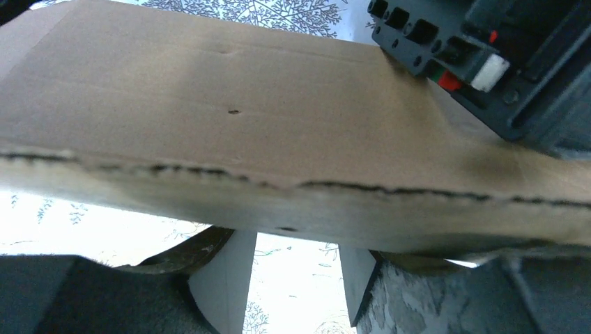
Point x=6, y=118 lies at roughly 2.5 inches from the camera.
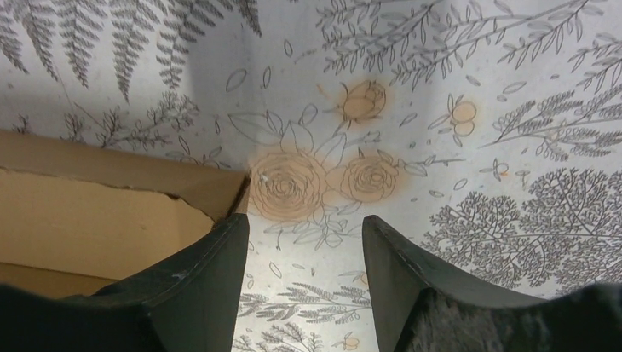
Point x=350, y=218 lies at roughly 7.6 inches from the camera.
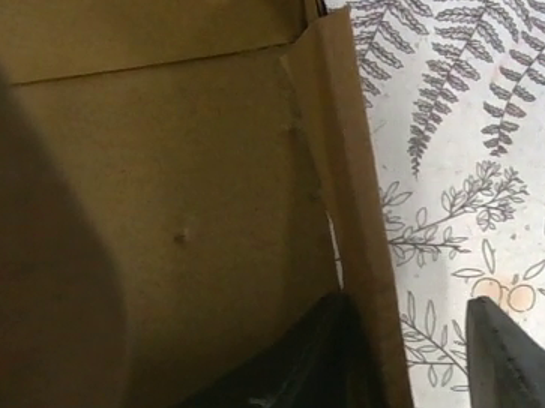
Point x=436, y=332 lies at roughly 6.8 inches from the camera.
